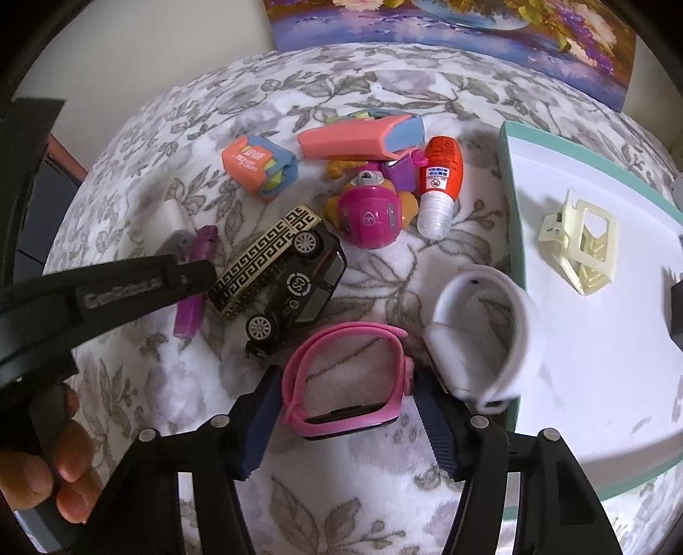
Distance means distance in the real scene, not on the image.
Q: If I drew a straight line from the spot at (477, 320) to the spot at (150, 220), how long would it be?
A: Approx. 23.9 centimetres.
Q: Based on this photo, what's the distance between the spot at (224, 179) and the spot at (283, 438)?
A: Approx. 20.1 centimetres.
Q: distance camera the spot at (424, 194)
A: Approx. 13.4 centimetres.
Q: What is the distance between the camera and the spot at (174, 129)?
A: Approx. 25.8 centimetres.
